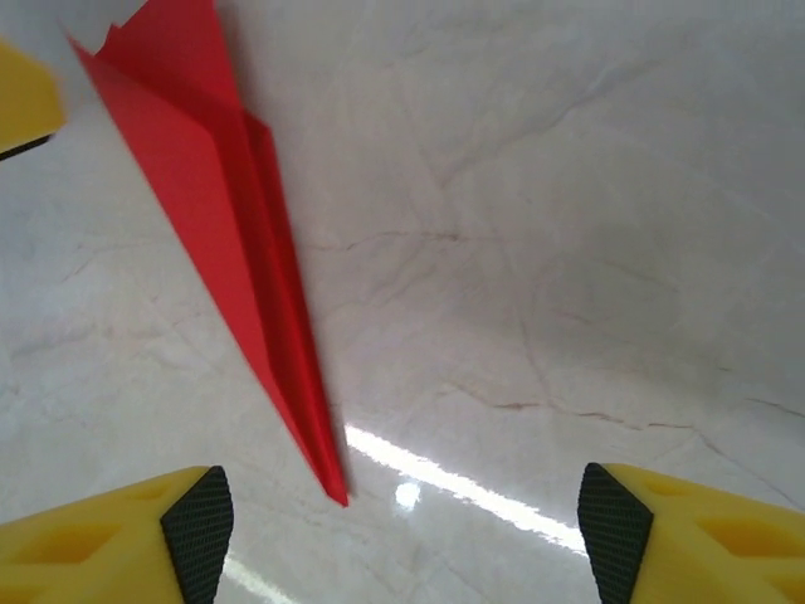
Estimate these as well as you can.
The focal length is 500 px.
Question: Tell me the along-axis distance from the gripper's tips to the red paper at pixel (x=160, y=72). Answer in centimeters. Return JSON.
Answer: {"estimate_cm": 13.7}

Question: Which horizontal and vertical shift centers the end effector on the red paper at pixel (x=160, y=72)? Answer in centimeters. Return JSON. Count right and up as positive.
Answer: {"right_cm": -9.2, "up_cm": 6.9}

